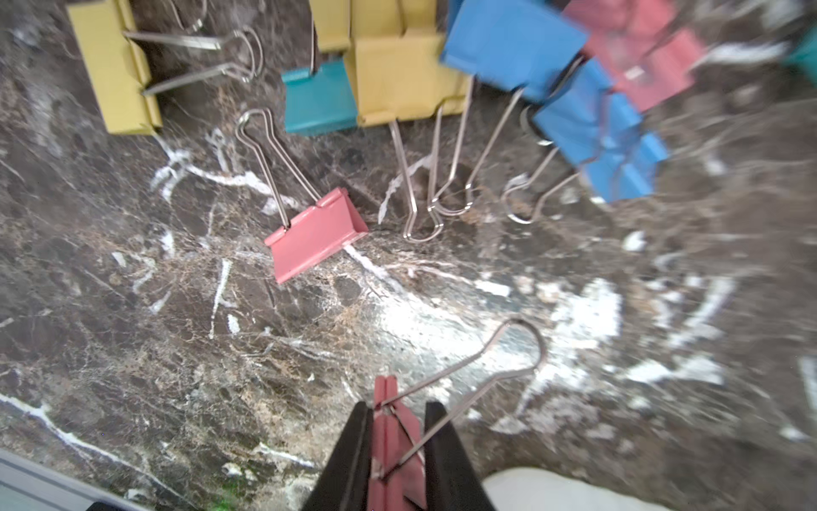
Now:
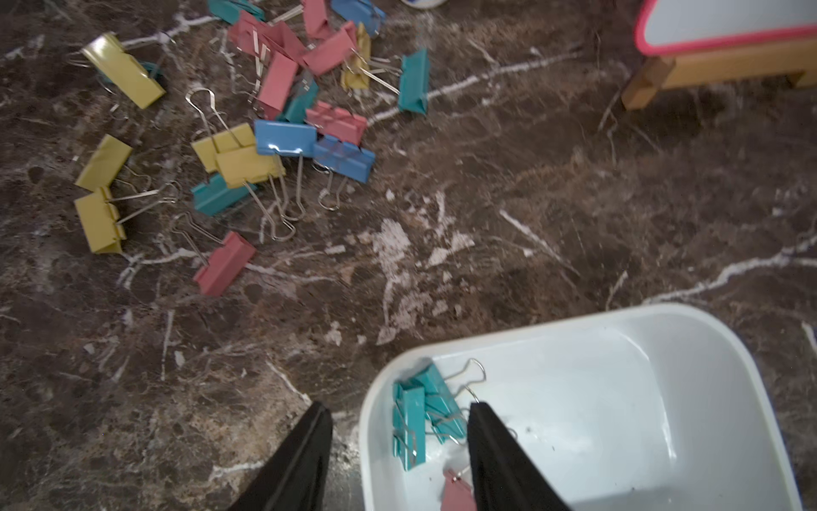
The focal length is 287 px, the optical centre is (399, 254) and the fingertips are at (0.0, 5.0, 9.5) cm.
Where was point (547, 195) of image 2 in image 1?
out of view
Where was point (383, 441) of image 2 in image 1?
out of view
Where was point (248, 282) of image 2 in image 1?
[343, 273]
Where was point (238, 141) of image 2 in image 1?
[402, 12]
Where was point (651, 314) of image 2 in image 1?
out of view
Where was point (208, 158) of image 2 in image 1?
[331, 26]
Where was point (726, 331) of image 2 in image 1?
out of view
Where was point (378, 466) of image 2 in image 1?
out of view
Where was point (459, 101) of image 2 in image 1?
out of view
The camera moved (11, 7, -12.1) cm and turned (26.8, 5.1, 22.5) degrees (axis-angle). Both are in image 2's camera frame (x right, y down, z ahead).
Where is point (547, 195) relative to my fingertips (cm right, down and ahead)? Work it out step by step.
In image 1: out of view, so can't triangulate
Estimated depth ≈ 25.9 cm
Right of the camera ≈ 13.4 cm
Down from the camera ≈ -5.0 cm
From the fingertips = (right, down, depth) − fingertips = (13.4, -5.0, 25.9) − (0.0, 5.0, 9.5) = (13.4, -10.0, 16.4) cm
Is that point where the fingertips would close? no
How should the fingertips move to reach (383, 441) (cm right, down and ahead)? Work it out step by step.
In image 1: out of view, so can't triangulate
Estimated depth ≈ 20.4 cm
Right of the camera ≈ -1.1 cm
Down from the camera ≈ 12.5 cm
From the fingertips = (right, down, depth) − fingertips = (-1.1, 12.5, 20.4) − (0.0, 5.0, 9.5) = (-1.1, 7.5, 10.9) cm
Is that point where the fingertips would close? no
